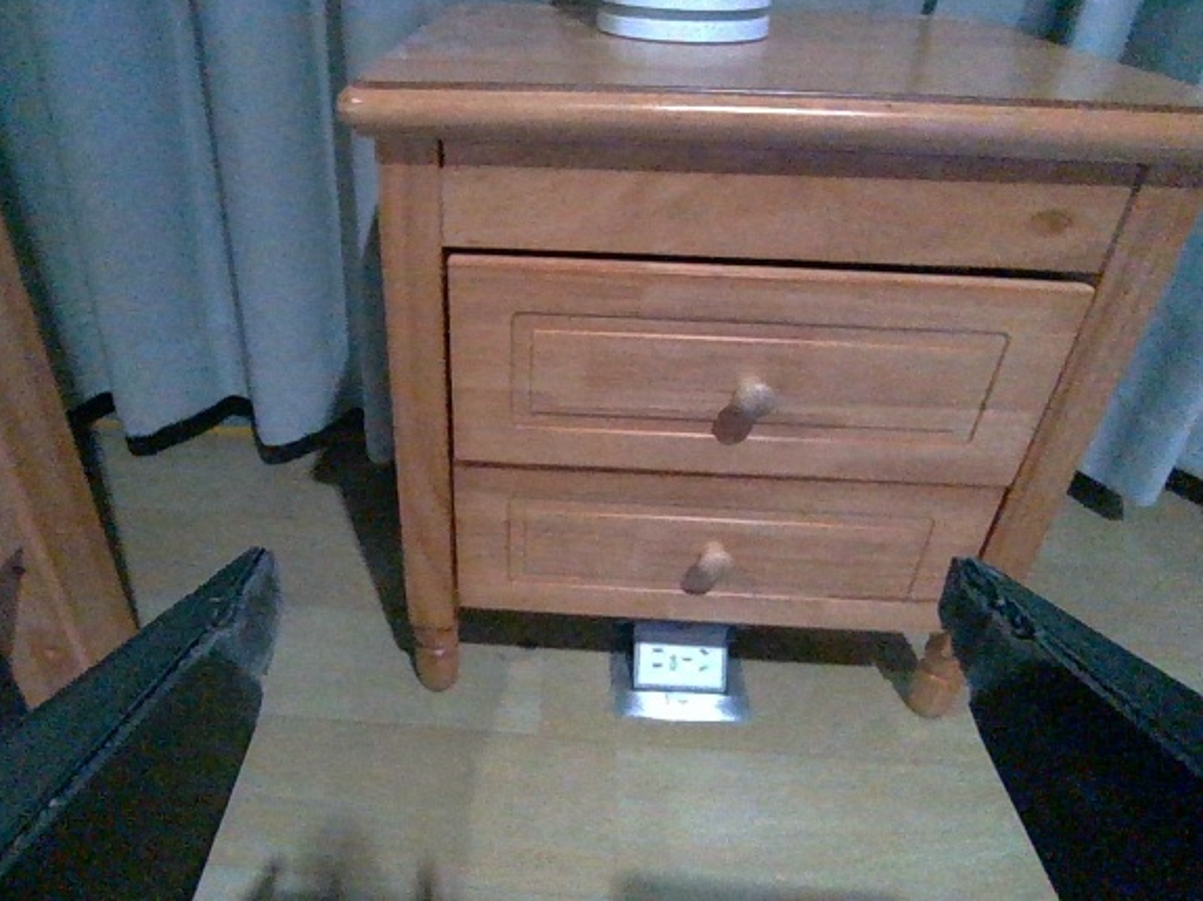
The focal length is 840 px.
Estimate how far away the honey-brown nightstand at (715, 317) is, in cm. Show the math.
True span: about 41.8 cm
Edges: (390, 356), (1172, 263)
Apparent span = sqrt((1172 - 390)^2 + (356 - 263)^2) = 788 px
Depth = focal length * true span / apparent span = 840 * 41.8 / 788 = 44.6 cm
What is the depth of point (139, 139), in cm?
72.6
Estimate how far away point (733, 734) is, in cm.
66.2
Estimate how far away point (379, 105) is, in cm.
39.7
